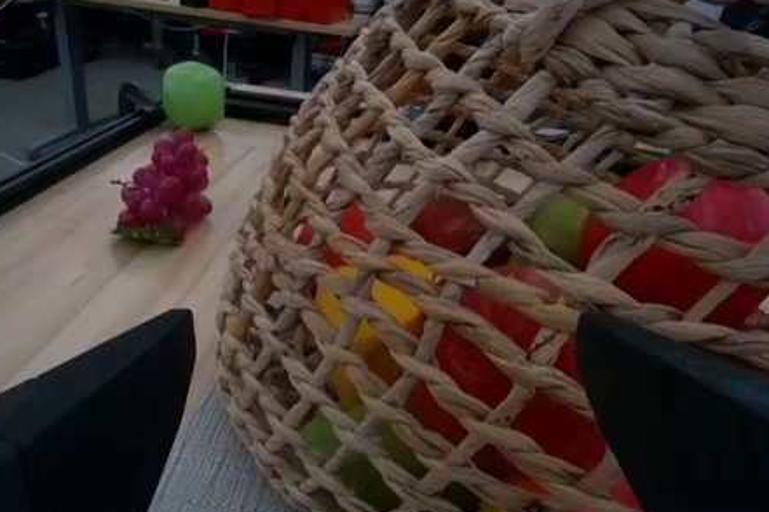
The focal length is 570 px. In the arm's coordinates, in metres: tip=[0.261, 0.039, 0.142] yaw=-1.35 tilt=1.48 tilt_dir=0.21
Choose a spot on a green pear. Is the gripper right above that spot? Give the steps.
Green pear: at (558, 218)
Where the gripper would land: below the image
Offset right in the image ≈ 0.045 m
Offset up in the image ≈ 0.047 m
Image right, in the arm's axes = (cos(yaw), sin(yaw)) = (cos(-1.35), sin(-1.35)) = (0.219, -0.976)
Image up, in the arm's axes = (-sin(yaw), cos(yaw)) = (0.976, 0.219)
Move = offset right × image right + offset up × image up = 0.045 × (0.219, -0.976) + 0.047 × (0.976, 0.219) = (0.056, -0.034) m
Goal = tip + move = (0.261, 0.039) + (0.056, -0.034) = (0.317, 0.005) m
Length of the move = √(0.056² + (-0.034)²) = 0.066 m
Lined up (within 0.02 m)? 0.066 ≥ 0.02, so no
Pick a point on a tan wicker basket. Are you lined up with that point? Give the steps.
Tan wicker basket: at (532, 44)
Where the gripper would land: below the image
Offset right in the image ≈ 0.034 m
Offset up in the image ≈ 0.063 m
Image right, in the arm's axes = (cos(yaw), sin(yaw)) = (cos(-1.35), sin(-1.35)) = (0.219, -0.976)
Image up, in the arm's axes = (-sin(yaw), cos(yaw)) = (0.976, 0.219)
Move = offset right × image right + offset up × image up = 0.034 × (0.219, -0.976) + 0.063 × (0.976, 0.219) = (0.069, -0.019) m
Goal = tip + move = (0.261, 0.039) + (0.069, -0.019) = (0.330, 0.020) m
Length of the move = √(0.069² + (-0.019)²) = 0.072 m
Lined up (within 0.02 m)? 0.072 ≥ 0.02, so no
